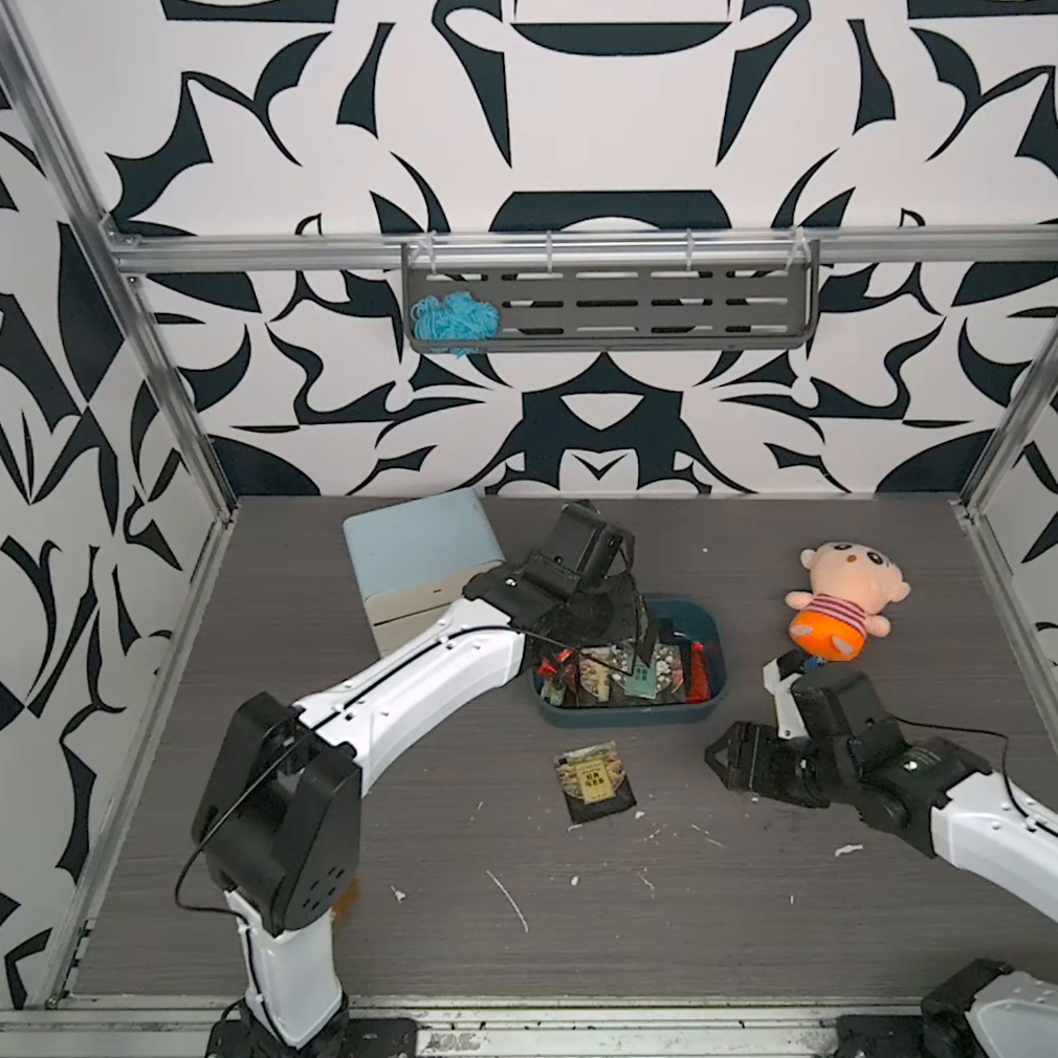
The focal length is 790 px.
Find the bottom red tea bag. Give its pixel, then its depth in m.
(698, 692), 0.996 m
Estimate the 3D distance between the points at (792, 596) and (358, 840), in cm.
70.6
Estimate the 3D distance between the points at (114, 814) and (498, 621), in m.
0.659
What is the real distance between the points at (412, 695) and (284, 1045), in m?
0.323
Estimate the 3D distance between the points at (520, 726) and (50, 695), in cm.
52.5
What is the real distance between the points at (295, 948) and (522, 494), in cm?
81.9
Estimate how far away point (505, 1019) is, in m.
0.783
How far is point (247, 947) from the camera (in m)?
0.554
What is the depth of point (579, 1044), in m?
0.773
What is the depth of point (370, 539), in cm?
96.9
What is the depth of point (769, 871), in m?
0.874
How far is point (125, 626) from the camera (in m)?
1.019
